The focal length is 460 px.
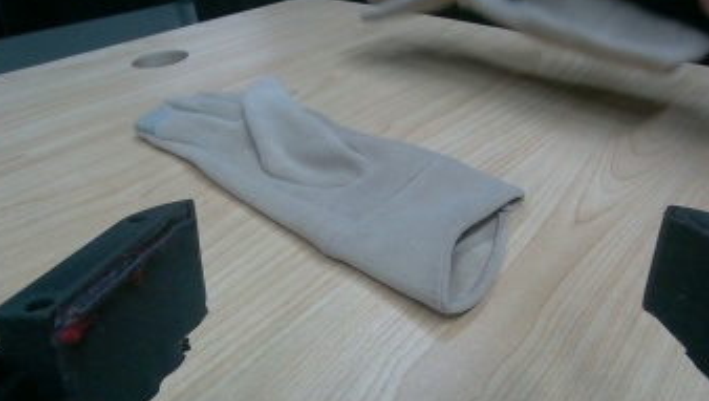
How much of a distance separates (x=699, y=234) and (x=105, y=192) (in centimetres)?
25.9

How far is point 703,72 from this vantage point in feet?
1.04

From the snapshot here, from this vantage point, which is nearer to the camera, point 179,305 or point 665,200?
point 179,305

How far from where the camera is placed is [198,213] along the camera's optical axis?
22.7cm

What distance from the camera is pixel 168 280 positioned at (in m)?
0.08

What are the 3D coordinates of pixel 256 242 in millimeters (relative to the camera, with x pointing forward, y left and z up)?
(206, 43, -19)

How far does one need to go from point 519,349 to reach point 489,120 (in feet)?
0.56

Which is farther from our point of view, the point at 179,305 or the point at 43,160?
the point at 43,160

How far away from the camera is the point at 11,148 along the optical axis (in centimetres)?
30.1

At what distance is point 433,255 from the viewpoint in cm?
18.8

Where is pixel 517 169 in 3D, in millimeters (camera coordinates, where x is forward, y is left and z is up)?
(237, -86, 17)

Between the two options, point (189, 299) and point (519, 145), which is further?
point (519, 145)

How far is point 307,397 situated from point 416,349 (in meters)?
0.04

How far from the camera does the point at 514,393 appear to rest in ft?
0.45

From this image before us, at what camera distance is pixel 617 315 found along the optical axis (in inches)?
6.12

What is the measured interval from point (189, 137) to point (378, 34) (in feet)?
0.79

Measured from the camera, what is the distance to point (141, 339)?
0.242ft

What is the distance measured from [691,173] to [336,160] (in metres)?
0.18

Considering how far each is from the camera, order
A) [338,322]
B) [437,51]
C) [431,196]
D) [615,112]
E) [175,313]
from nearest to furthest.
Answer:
[175,313] → [338,322] → [431,196] → [615,112] → [437,51]

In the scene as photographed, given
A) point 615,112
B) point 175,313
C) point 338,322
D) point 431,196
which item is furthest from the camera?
point 615,112

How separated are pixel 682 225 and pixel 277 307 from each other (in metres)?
0.13

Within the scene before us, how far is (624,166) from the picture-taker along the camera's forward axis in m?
0.23

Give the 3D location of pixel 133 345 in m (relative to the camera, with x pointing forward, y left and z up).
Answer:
(0.072, 0.034, -0.022)
